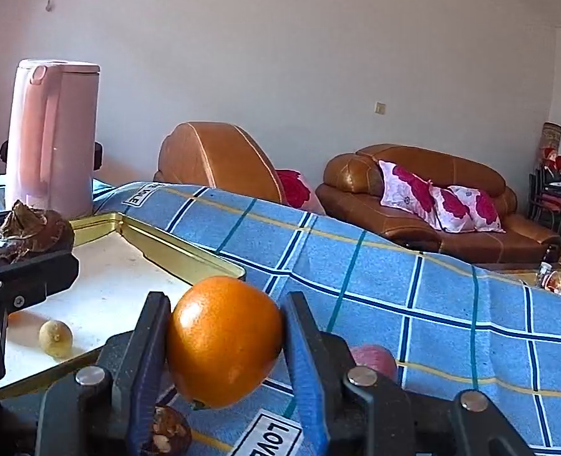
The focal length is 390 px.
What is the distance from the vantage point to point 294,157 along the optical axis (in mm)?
2763

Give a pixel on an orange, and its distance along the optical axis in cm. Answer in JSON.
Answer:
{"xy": [224, 340], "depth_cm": 9.8}

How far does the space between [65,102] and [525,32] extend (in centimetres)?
446.7

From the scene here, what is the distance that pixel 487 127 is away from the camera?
326.3 cm

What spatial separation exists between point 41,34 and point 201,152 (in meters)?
1.624

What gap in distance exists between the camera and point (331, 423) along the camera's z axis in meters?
0.068

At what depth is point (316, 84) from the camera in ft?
8.649

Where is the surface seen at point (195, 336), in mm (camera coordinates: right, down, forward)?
(-22, 29, 99)

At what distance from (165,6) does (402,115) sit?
1988mm

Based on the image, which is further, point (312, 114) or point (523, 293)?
point (312, 114)

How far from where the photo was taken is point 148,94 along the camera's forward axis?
7.512ft

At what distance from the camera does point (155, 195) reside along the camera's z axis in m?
0.518

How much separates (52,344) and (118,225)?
218 millimetres

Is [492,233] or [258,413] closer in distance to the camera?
[258,413]

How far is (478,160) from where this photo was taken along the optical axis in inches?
131.24

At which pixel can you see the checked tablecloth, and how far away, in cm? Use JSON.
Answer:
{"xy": [498, 335], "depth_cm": 35.7}

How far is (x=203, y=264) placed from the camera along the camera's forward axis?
0.377m

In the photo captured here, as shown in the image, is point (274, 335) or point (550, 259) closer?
point (274, 335)

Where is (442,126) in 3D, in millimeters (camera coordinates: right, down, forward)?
(1449, -856, 3089)
